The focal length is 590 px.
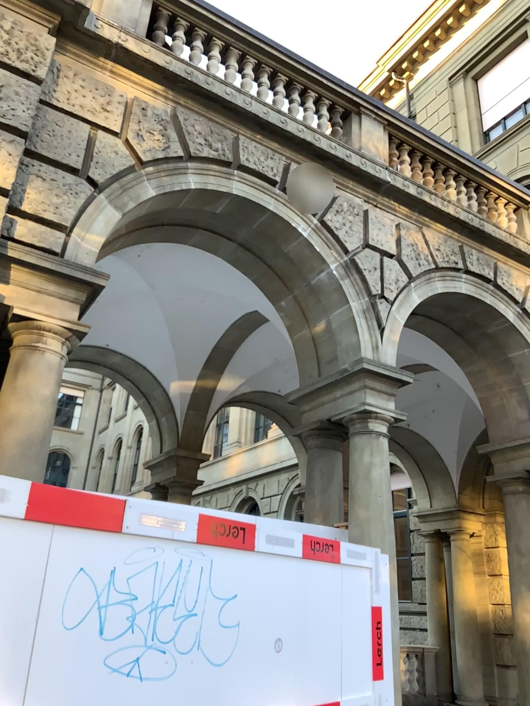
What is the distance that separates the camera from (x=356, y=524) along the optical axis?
4.99 metres

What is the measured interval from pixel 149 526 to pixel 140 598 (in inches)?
12.5

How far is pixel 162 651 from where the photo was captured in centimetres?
277

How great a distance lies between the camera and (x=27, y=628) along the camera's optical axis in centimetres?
229

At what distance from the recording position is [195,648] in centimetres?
295

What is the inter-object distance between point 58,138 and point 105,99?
690 millimetres

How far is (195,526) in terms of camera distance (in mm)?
3084

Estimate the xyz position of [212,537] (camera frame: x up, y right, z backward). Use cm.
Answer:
(-105, -28, -321)

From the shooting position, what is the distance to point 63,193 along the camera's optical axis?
429 cm

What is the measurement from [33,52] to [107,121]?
70cm

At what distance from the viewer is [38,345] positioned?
395cm

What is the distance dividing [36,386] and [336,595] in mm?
2492

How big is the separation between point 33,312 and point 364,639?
10.9 ft

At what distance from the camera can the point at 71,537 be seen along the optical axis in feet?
8.17

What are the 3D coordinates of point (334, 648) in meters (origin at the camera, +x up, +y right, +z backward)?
(-2.02, 0.47, -3.92)

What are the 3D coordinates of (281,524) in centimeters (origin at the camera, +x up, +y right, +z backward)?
(-116, 11, -380)

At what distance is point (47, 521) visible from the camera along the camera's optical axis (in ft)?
7.95
